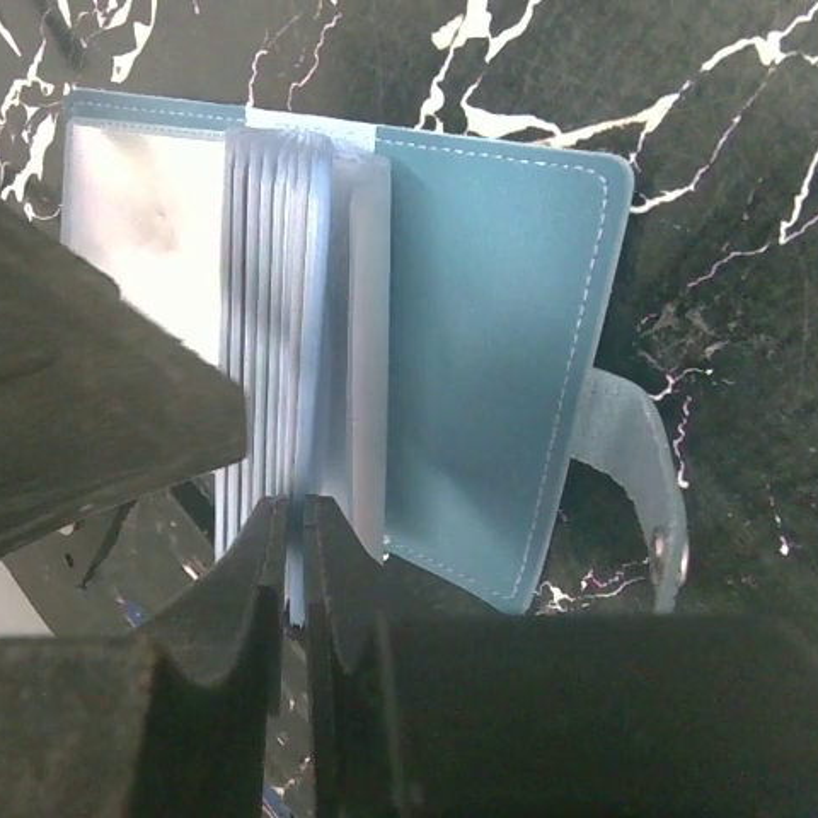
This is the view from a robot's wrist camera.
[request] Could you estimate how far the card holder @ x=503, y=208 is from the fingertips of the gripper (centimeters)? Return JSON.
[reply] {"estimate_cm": 7.9}
